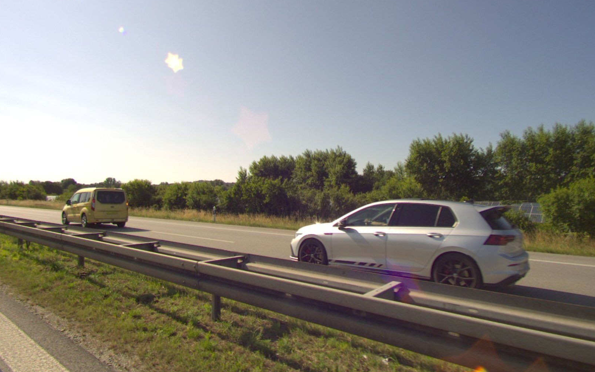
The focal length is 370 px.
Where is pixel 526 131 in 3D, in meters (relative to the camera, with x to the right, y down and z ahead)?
(38.54, -8.84, 64.30)

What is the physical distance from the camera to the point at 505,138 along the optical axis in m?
68.3

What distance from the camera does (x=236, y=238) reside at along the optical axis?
1378 centimetres

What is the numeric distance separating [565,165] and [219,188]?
56.0m

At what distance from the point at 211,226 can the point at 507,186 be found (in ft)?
204

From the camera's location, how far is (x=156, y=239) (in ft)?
42.3

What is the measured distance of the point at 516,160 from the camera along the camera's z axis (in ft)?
212

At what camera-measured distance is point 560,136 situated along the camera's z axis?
60.4 metres

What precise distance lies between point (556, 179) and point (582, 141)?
634cm

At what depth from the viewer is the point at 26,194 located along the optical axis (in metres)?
76.7

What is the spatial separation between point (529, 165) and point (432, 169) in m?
18.3

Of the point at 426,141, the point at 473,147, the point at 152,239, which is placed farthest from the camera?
the point at 426,141

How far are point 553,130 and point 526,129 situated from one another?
13.6 feet

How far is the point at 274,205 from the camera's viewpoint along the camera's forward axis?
3276 centimetres

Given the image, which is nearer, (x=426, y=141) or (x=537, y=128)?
(x=537, y=128)

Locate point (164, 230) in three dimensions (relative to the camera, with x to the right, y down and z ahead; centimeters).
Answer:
(-628, 202, 1698)

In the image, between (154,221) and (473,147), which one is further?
(473,147)

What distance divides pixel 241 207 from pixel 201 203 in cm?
587

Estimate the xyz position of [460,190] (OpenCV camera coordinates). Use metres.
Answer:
(31.59, 0.83, 73.31)

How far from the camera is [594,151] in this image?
56031mm

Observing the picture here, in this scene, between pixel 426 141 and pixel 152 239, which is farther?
pixel 426 141

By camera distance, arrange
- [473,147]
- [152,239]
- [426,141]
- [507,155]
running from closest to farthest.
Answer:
[152,239]
[507,155]
[473,147]
[426,141]

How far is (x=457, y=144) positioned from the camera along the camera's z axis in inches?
2832
